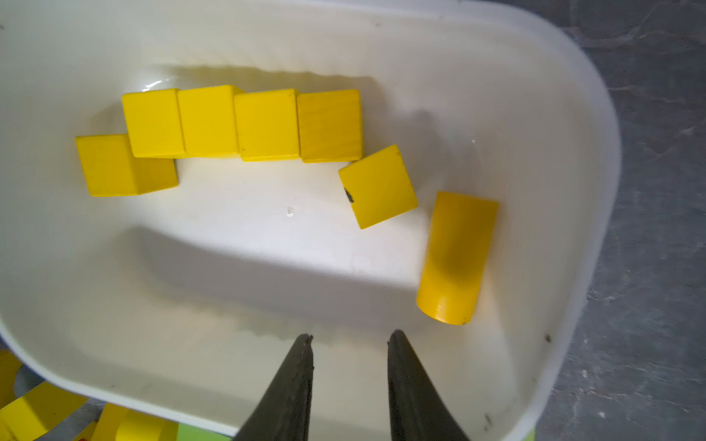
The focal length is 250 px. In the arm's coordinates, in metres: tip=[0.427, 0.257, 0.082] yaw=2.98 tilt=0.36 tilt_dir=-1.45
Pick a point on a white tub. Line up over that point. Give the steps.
White tub: at (163, 293)
Where the gripper would land: (359, 284)
Offset right in the picture ≈ -0.132 m
Offset up in the picture ≈ -0.009 m
Picture right, in the arm's axes = (cos(yaw), sin(yaw)) = (cos(2.98), sin(2.98)) = (-0.987, 0.161)
Picture up, in the arm's axes = (-sin(yaw), cos(yaw)) = (-0.161, -0.987)
Move = offset right × picture right + offset up × picture up = -0.132 × (-0.987, 0.161) + (-0.009) × (-0.161, -0.987) = (0.132, -0.012) m
Target = tip + move = (0.427, 0.257) + (0.132, -0.012) = (0.559, 0.245) m
Length of the move = √(0.132² + (-0.012)²) = 0.133 m
Lined up before the move (within 0.02 m)? 0.133 ≥ 0.02, so no
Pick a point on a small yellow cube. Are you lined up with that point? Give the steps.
Small yellow cube: at (376, 181)
Where the gripper would land: (359, 284)
Offset right in the picture ≈ 0.009 m
Offset up in the picture ≈ 0.062 m
Picture right, in the arm's axes = (cos(yaw), sin(yaw)) = (cos(2.98), sin(2.98)) = (-0.987, 0.161)
Picture up, in the arm's axes = (-sin(yaw), cos(yaw)) = (-0.161, -0.987)
Move = offset right × picture right + offset up × picture up = 0.009 × (-0.987, 0.161) + 0.062 × (-0.161, -0.987) = (-0.019, -0.060) m
Target = tip + move = (0.427, 0.257) + (-0.019, -0.060) = (0.408, 0.197) m
Length of the move = √((-0.019)² + (-0.060)²) = 0.063 m
Lined up (within 0.02 m)? 0.063 ≥ 0.02, so no
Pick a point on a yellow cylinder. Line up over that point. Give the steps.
Yellow cylinder: at (464, 215)
Where the gripper would land: (359, 284)
Offset right in the picture ≈ 0.053 m
Offset up in the picture ≈ 0.046 m
Picture right, in the arm's axes = (cos(yaw), sin(yaw)) = (cos(2.98), sin(2.98)) = (-0.987, 0.161)
Picture up, in the arm's axes = (-sin(yaw), cos(yaw)) = (-0.161, -0.987)
Move = offset right × picture right + offset up × picture up = 0.053 × (-0.987, 0.161) + 0.046 × (-0.161, -0.987) = (-0.060, -0.037) m
Target = tip + move = (0.427, 0.257) + (-0.060, -0.037) = (0.367, 0.220) m
Length of the move = √((-0.060)² + (-0.037)²) = 0.070 m
Lined up before the move (within 0.02 m)? 0.070 ≥ 0.02, so no
